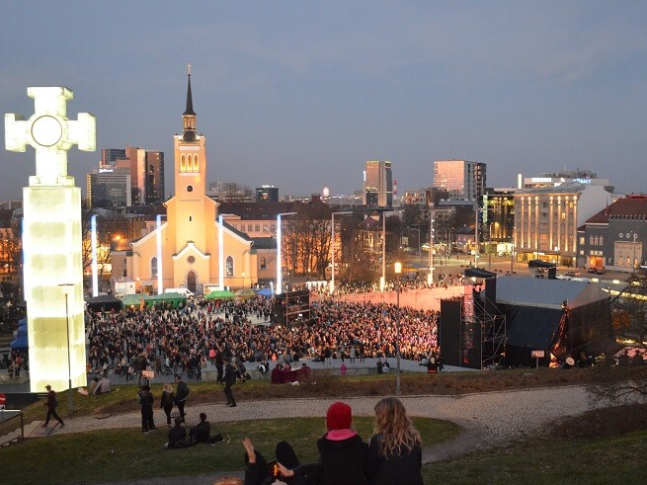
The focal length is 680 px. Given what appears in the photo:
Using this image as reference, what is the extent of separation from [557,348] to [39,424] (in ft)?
68.0

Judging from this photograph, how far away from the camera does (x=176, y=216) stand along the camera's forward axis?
64553 mm

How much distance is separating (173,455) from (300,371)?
28.7 feet

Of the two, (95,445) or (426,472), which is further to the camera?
(95,445)

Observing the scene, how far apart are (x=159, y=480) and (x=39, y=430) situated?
694 cm

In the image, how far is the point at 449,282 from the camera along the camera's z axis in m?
63.4

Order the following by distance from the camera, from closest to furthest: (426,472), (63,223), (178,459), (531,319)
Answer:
(426,472)
(178,459)
(63,223)
(531,319)

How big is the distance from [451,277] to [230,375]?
5069cm

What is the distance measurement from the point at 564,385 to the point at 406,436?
56.1 ft

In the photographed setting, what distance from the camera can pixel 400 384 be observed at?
70.4ft

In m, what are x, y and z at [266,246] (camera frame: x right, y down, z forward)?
(-6.17, 0.45, 74.07)

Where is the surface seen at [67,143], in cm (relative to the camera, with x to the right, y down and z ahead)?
(-913, -352, 2474)

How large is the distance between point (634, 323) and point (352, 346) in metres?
13.7

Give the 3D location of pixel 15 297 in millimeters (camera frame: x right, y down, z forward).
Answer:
(-26590, 4794, 59743)

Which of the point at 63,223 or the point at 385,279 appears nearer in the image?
the point at 63,223

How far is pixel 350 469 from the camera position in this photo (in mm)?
6780

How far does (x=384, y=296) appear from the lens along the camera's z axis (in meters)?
54.6

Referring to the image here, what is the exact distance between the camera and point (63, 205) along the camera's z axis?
24.5 meters

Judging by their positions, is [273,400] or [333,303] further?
[333,303]

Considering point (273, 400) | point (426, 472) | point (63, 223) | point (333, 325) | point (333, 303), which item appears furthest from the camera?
point (333, 303)

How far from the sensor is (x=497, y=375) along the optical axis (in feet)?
75.1

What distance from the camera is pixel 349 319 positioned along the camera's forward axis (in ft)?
126

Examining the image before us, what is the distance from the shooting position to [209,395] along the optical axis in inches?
787
